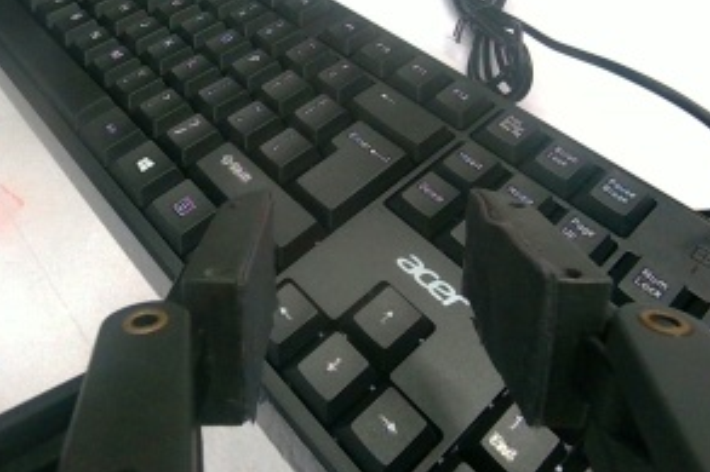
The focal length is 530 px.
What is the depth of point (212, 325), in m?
0.074
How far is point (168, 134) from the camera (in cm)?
17.9
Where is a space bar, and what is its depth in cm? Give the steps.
Position in the image: (61, 81)
Opposite edges: (27, 72), (56, 43)
Size in pixels = √((56 − 27)² + (72 − 43)²) = 41 px
Actual size ≈ 1.7 cm
Depth = focal length × actual size / size in pixels = 530 × 1.7 / 41 = 22.0 cm
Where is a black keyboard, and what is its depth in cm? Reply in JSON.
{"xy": [216, 88], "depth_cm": 19.2}
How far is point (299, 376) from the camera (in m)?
0.129
